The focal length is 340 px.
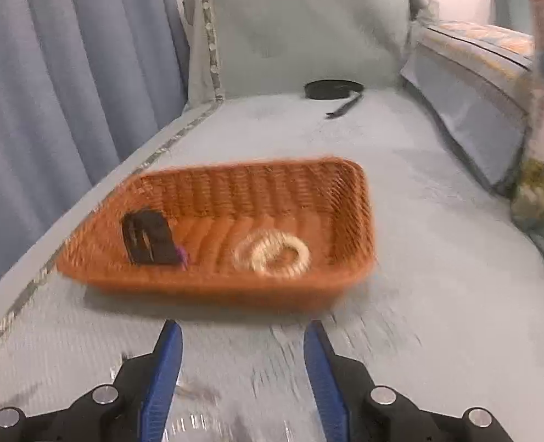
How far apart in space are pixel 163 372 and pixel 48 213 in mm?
726

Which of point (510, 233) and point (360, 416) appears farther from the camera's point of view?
point (510, 233)

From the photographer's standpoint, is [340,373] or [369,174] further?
[369,174]

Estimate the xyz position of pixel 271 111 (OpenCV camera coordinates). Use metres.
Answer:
(0.002, -0.288, 0.857)

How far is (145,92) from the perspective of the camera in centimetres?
91.4

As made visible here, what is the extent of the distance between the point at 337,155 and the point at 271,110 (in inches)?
15.29

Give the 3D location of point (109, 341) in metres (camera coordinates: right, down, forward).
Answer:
(-0.149, 0.110, 0.272)

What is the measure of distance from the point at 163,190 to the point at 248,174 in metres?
0.12

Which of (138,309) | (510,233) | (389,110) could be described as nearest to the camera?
(138,309)

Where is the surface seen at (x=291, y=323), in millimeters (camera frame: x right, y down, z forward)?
(17, 83, 268)

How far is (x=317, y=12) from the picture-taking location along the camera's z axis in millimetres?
954

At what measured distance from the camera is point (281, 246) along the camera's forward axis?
30.6 centimetres

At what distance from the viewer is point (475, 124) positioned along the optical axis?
0.48 m

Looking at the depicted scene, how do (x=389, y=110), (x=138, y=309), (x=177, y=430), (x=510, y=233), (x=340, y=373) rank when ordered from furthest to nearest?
(x=389, y=110), (x=510, y=233), (x=138, y=309), (x=177, y=430), (x=340, y=373)

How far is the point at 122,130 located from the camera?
0.86 metres

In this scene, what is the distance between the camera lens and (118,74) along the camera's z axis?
0.80 m

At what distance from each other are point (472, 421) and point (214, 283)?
0.19m

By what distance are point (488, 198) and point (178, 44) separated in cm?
115.6

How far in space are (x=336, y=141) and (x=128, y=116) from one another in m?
0.61

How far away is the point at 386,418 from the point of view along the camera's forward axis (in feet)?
0.22

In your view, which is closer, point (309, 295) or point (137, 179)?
point (309, 295)

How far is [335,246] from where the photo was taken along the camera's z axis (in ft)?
1.06

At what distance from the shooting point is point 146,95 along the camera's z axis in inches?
36.22
